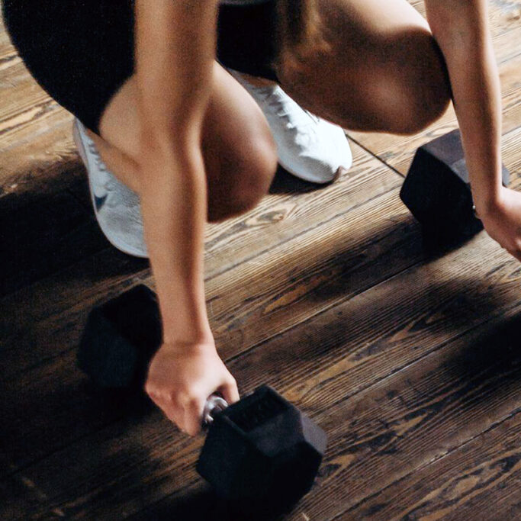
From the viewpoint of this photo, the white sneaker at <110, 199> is 1.45 meters away.
